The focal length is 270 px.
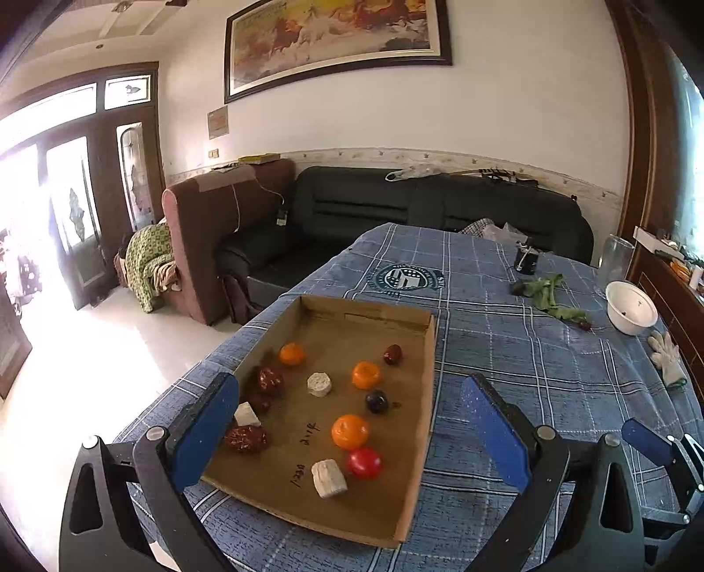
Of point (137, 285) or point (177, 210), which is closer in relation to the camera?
point (177, 210)

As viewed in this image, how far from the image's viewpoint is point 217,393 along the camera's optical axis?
0.089m

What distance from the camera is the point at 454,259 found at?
61.4cm

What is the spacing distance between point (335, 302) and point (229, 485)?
0.288 m

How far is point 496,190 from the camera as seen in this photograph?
1.203 m

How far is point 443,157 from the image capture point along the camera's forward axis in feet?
4.624

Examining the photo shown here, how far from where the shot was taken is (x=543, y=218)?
111.3 cm

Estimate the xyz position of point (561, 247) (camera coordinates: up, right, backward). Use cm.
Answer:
(25.6, 110.2, -108.9)

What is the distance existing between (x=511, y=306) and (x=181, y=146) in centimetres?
331.3

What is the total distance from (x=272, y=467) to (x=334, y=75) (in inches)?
80.47

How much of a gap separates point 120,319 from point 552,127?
338.0 cm

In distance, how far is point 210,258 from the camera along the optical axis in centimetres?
141.8

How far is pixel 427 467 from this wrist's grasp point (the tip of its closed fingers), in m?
0.172

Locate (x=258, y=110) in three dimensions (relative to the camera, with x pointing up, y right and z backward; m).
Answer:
(1.513, -0.747, -1.730)

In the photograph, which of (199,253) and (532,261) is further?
(199,253)

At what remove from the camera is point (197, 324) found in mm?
1614

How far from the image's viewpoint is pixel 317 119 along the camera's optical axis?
161.4cm

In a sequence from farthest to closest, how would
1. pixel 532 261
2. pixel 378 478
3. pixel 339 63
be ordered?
pixel 339 63 > pixel 532 261 > pixel 378 478

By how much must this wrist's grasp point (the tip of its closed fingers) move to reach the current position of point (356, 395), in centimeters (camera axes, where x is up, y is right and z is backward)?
(-7.7, 0.7, -16.3)

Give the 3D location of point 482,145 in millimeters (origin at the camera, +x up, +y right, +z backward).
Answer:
(882, 768, -1275)

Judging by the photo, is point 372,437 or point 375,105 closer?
point 372,437

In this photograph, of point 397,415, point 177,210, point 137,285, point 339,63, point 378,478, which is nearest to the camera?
point 378,478

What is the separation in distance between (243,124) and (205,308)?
158.6 cm

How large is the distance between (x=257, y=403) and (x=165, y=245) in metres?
1.905

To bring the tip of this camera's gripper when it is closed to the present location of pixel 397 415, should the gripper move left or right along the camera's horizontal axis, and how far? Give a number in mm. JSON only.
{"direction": "right", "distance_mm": 50}

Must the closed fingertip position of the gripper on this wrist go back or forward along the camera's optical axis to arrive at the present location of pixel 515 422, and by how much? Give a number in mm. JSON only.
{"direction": "back", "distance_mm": 60}

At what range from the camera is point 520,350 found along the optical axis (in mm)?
337
